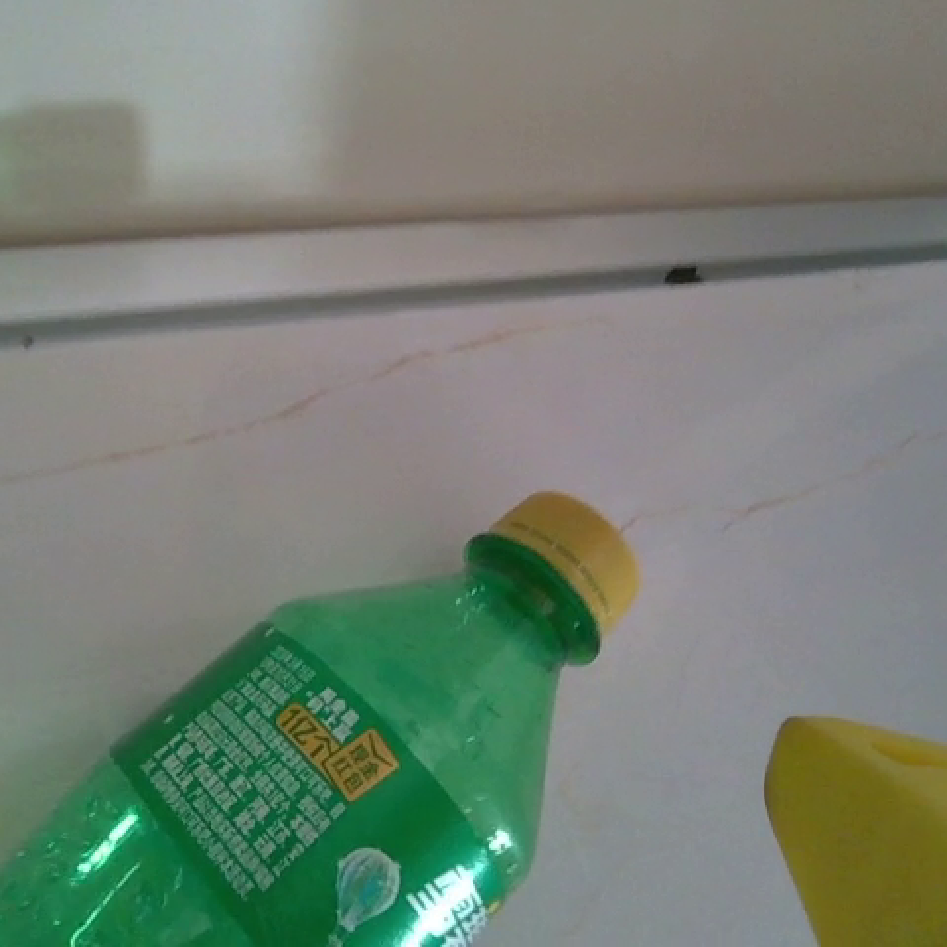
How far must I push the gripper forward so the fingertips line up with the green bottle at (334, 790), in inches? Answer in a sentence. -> The axial distance from the jaws to the green bottle at (334, 790) is 0.3 in.
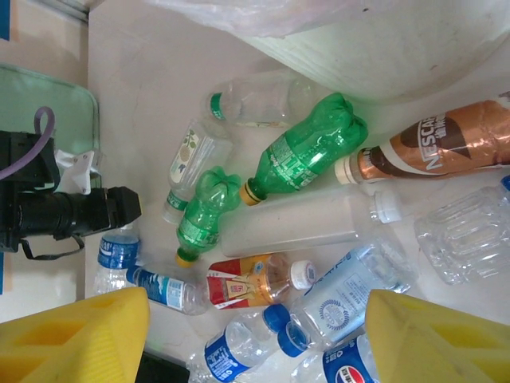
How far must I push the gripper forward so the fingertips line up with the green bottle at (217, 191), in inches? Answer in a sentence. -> The axial distance from the jaws to the green bottle at (217, 191) is 10.9 in.
